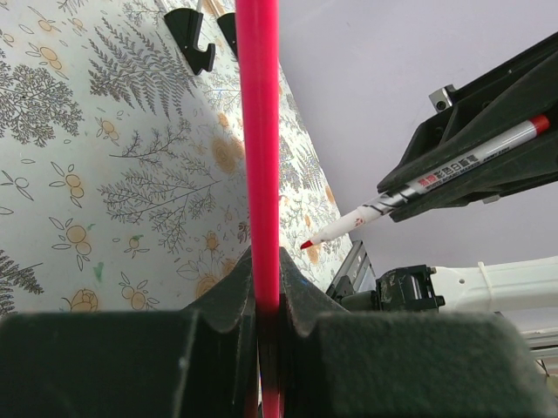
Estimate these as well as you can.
**Question:** Tell me: the spot at (164, 175) or the spot at (485, 134), which is nearer the camera?
**Answer:** spot at (485, 134)

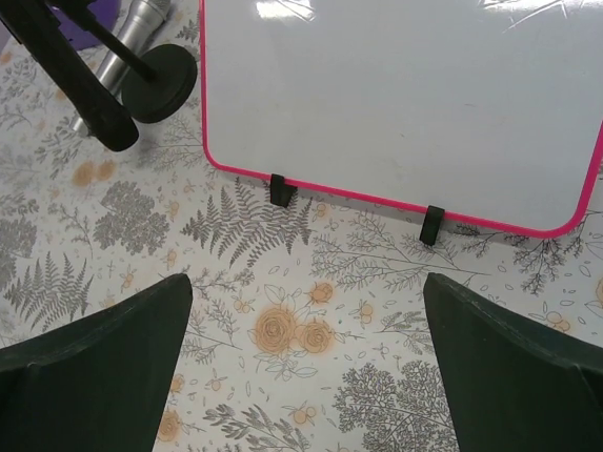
**Question:** Tell me: the spot at (81, 183) or the spot at (587, 246), which is nearer the camera?
**Answer:** spot at (587, 246)

